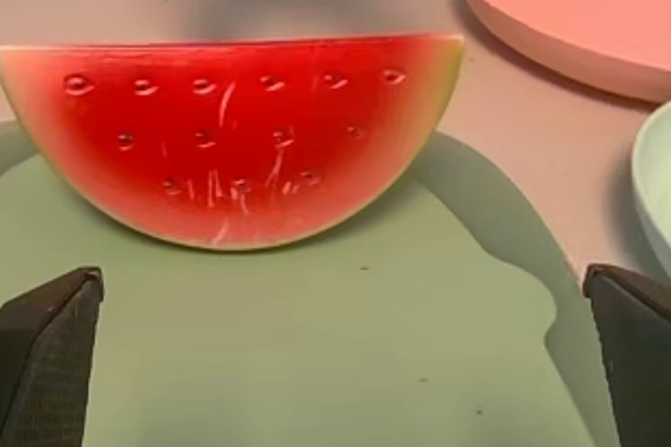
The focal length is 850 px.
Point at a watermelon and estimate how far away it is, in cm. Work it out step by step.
Location: (212, 147)
Opposite edges: (42, 151), (426, 140)
Size in pixels = sqrt((426 - 42)^2 + (151 - 140)^2) = 384 px
Real size: about 11.7 cm
Depth = focal length * real size / size in pixels = 850 * 11.7 / 384 = 25.9 cm
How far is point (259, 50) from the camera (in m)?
0.256
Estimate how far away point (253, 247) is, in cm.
26.7
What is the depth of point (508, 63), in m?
0.384
